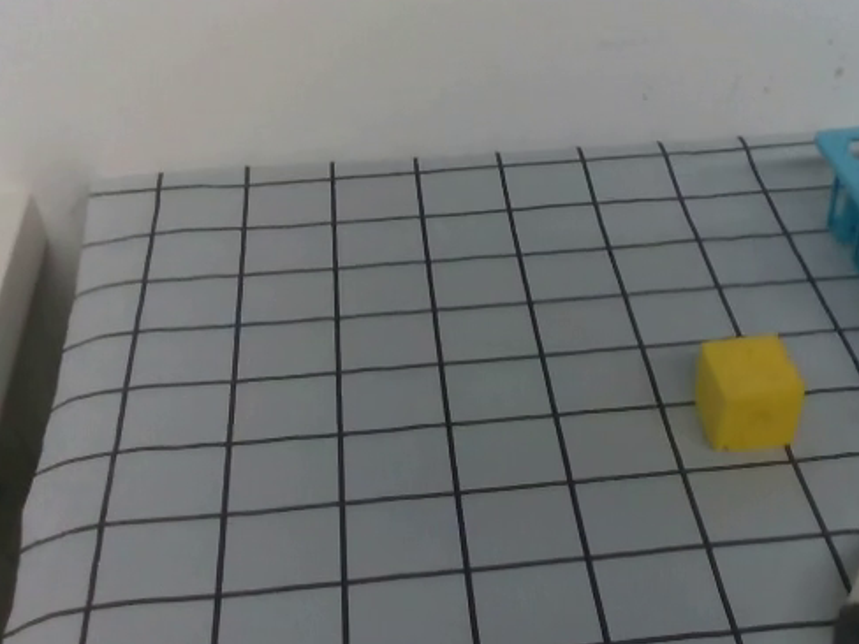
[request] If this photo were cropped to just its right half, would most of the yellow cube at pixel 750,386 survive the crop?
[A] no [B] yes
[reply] B
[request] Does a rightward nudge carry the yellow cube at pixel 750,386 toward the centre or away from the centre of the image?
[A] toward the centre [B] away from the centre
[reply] B
